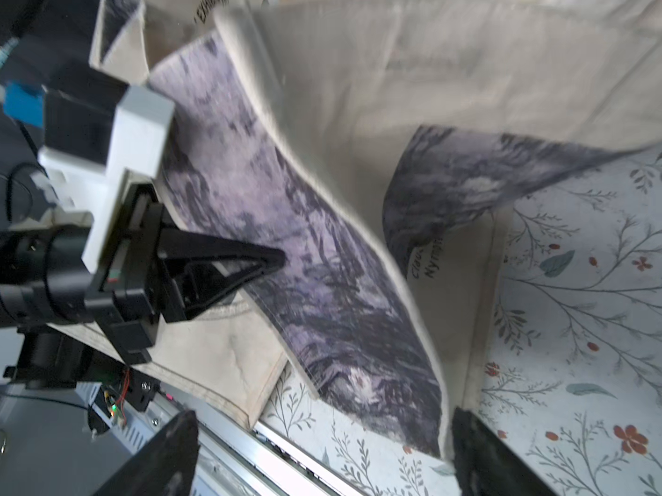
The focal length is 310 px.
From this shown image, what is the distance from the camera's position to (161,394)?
46.1cm

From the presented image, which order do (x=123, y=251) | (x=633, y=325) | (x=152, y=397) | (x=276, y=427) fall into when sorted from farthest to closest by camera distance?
(x=152, y=397) → (x=276, y=427) → (x=633, y=325) → (x=123, y=251)

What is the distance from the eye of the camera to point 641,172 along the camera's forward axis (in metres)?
0.300

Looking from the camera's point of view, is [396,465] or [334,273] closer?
[334,273]

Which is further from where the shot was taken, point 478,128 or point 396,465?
point 396,465

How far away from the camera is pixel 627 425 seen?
25.0cm

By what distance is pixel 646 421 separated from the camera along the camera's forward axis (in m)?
0.246

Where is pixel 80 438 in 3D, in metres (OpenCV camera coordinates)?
(-0.406, 0.288, 0.504)

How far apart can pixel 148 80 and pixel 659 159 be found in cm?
42.3

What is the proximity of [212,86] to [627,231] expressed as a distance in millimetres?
361

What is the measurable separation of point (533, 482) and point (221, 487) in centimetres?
42.0

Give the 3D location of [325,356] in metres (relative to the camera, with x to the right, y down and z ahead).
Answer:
(-0.005, 0.088, 0.273)

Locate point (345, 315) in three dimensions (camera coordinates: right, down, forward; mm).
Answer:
(10, 44, 223)

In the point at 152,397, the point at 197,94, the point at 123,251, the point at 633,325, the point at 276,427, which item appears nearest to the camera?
the point at 197,94

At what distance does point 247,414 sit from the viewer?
0.391 metres

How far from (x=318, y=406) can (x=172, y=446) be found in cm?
30.6

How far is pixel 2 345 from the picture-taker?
35.5cm

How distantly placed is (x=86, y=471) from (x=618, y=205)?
29.83 inches

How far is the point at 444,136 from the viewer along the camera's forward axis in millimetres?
158

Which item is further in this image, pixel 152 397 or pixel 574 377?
pixel 152 397

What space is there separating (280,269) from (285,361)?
8.30 inches

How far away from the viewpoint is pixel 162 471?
76 mm

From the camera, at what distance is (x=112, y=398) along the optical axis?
1.606 feet
